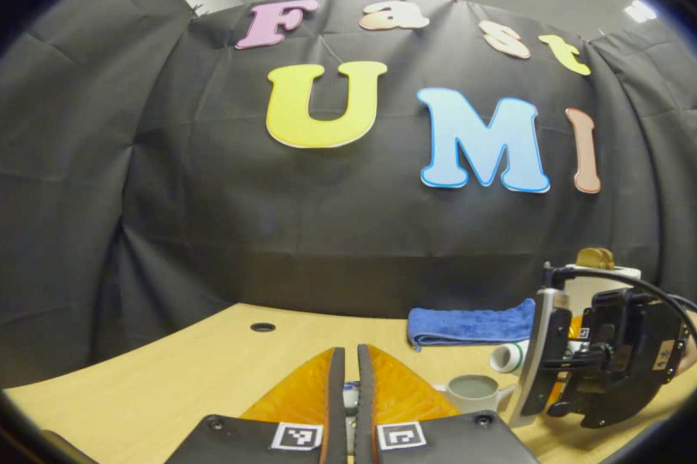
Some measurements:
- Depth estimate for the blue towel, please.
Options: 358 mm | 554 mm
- 554 mm
